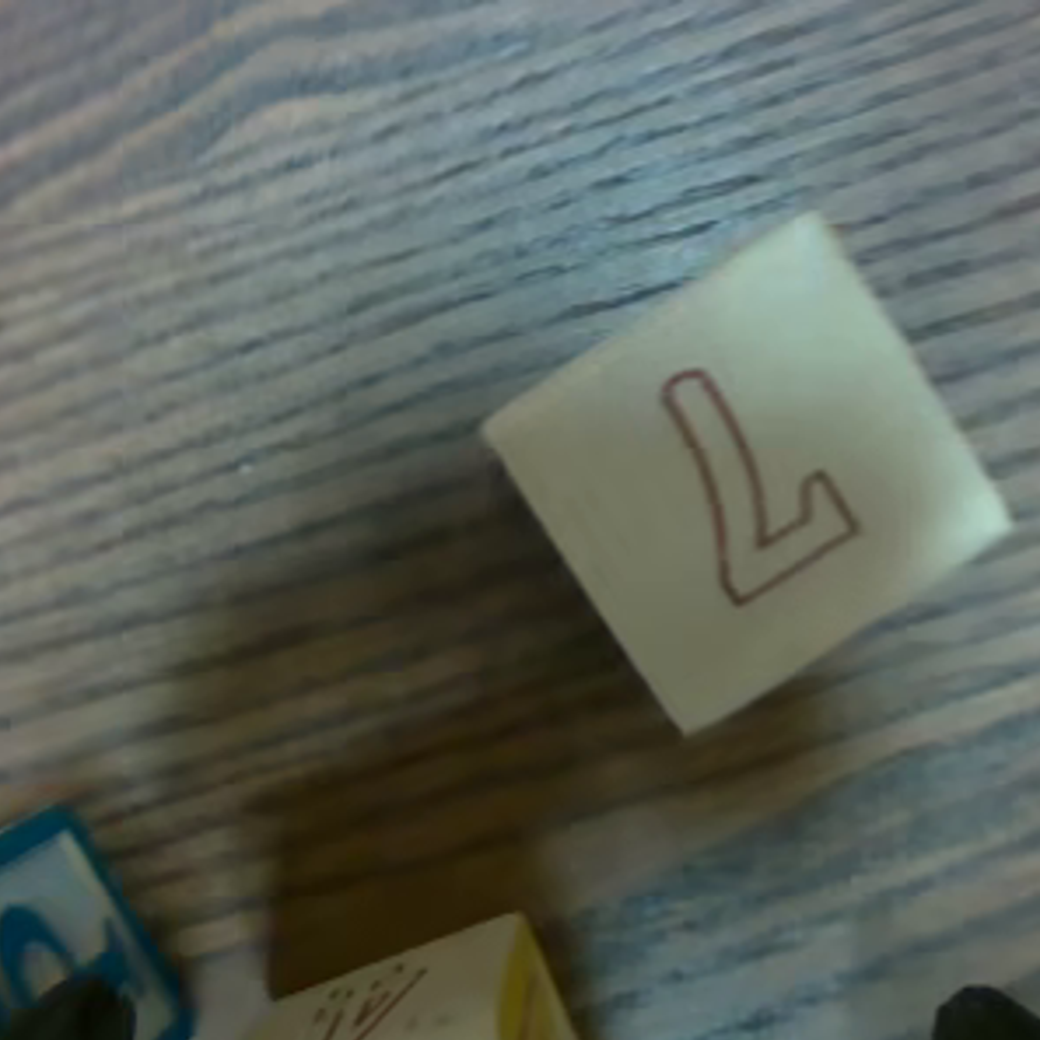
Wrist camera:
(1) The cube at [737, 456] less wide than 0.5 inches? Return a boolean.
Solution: False
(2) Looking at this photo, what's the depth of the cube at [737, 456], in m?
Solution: About 0.085 meters from the camera.
